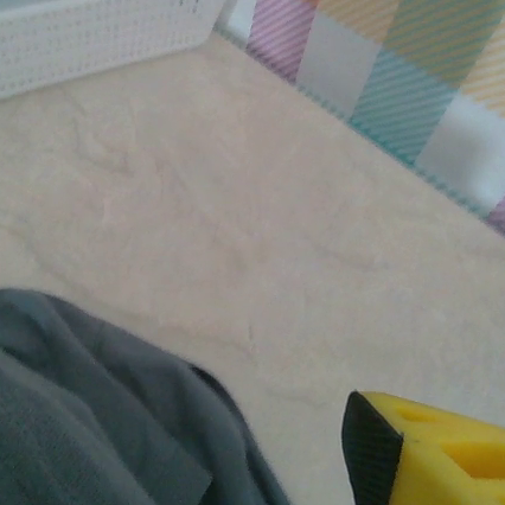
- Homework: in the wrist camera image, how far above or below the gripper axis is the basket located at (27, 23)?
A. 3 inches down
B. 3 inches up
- B. 3 inches up
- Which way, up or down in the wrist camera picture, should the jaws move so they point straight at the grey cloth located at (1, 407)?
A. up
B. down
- A. up
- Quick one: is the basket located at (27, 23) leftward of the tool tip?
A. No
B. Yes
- B. Yes
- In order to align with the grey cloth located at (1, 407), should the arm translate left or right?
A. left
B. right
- A. left
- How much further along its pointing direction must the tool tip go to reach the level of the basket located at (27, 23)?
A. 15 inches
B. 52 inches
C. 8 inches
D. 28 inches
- A. 15 inches
